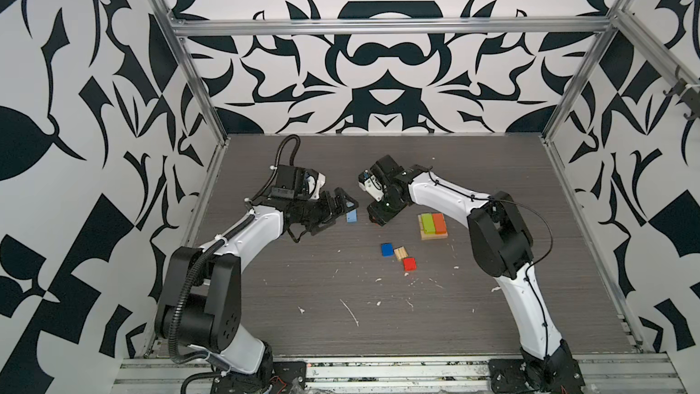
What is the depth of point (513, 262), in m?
0.610
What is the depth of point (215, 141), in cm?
126.9
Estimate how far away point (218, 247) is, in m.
0.499
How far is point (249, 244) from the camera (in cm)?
55.1
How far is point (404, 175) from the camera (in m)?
0.773
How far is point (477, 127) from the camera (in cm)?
126.4
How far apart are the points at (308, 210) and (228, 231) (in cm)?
25.5
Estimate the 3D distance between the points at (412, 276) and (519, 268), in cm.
35.0
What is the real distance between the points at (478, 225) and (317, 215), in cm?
37.7
